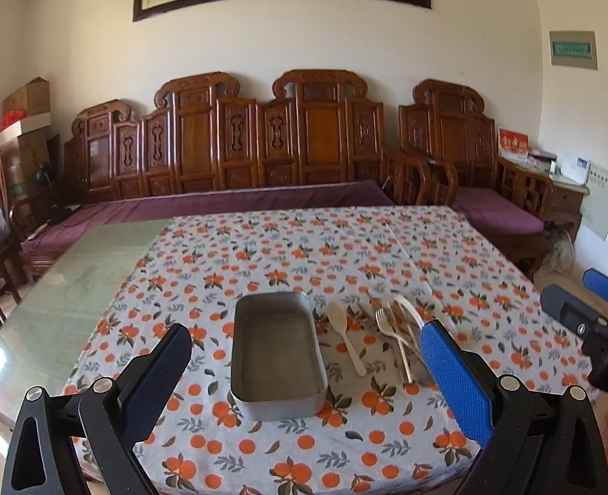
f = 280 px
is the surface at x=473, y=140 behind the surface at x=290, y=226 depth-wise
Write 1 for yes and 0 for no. 1
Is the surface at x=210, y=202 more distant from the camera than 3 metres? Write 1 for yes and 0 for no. 0
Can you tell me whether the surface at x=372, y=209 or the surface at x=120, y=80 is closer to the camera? The surface at x=372, y=209.
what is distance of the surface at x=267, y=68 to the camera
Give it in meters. Approx. 1.34 metres.
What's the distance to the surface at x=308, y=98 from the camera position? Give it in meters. Approx. 1.39 metres.
